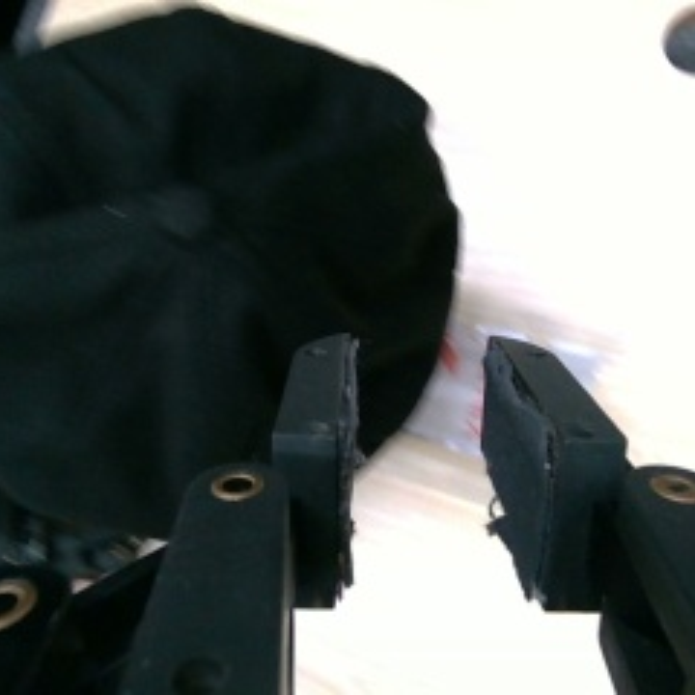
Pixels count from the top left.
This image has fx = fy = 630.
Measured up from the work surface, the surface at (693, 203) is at 0 cm.
